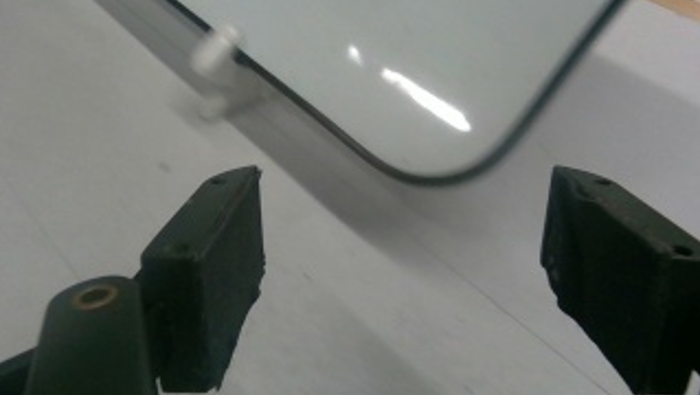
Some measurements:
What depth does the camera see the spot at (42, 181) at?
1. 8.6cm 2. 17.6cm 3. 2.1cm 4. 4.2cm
2
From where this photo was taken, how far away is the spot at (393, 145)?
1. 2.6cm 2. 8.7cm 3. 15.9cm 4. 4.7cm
3
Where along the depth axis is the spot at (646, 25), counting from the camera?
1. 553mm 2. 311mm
2
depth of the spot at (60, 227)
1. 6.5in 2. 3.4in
1
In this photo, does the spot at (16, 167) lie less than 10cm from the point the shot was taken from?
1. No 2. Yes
1
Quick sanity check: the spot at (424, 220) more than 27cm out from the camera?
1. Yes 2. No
2
